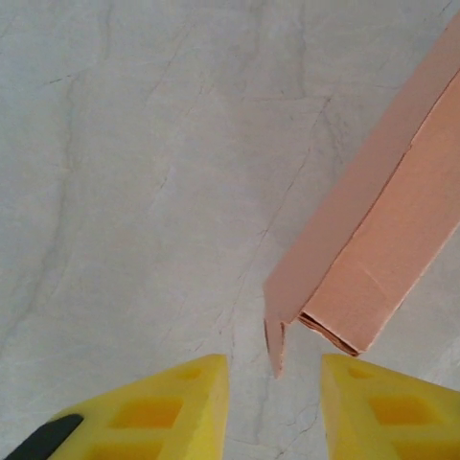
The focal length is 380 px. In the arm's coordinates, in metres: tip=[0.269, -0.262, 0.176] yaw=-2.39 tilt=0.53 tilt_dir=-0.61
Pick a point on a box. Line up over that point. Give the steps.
Box: pixel (439, 192)
Spot straight below the gripper: (301, 300)
Error right in the picture ≈ 0.056 m
Error up in the picture ≈ 0.051 m
Picture right, in the arm's axes = (cos(yaw), sin(yaw)) = (cos(-2.39), sin(-2.39)) = (-0.731, -0.683)
Picture up, in the arm's axes = (-sin(yaw), cos(yaw)) = (0.683, -0.731)
Move = error right · picture right + error up · picture up = 0.056 · (-0.731, -0.683) + 0.051 · (0.683, -0.731) = (-0.006, -0.076) m
Goal = tip + move = (0.269, -0.262) + (-0.006, -0.076) = (0.263, -0.338) m
Distance to move = √((-0.006)² + (-0.076)²) = 0.076 m
Lined up before the move (within 0.02 m)? 0.076 ≥ 0.02, so no
